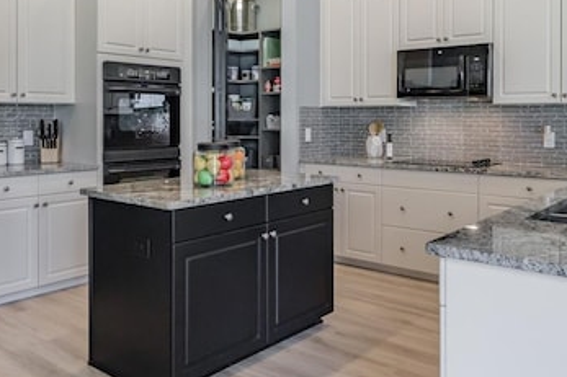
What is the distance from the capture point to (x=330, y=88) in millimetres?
4999

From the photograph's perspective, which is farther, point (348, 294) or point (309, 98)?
point (309, 98)

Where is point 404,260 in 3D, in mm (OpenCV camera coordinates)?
(919, 536, 4446)

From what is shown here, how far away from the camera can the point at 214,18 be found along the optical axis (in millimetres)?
4693

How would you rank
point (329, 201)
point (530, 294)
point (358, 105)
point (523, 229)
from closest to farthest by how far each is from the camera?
point (530, 294) → point (523, 229) → point (329, 201) → point (358, 105)

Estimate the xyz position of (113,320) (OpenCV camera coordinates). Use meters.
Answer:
(-0.80, 0.61, 2.76)

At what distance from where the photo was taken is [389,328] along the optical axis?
3412 mm

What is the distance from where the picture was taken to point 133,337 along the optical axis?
2669 mm

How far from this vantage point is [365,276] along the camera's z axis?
4.53 m

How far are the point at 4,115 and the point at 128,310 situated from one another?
2367 mm

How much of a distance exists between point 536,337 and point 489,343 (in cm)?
12

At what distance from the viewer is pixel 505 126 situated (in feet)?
14.6

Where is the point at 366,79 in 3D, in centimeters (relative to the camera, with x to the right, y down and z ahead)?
(70, -93, 476)

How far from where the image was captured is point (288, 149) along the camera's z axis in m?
4.98

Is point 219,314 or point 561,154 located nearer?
point 219,314

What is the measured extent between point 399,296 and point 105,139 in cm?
238

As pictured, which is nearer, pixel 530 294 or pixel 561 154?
pixel 530 294

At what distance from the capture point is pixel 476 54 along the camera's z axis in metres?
4.06

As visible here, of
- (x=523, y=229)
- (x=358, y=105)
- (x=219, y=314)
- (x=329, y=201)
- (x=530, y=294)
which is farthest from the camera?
(x=358, y=105)

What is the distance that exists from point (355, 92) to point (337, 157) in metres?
0.65

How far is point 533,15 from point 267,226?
8.13 feet

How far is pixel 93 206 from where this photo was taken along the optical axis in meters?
2.78

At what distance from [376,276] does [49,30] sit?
3.09m
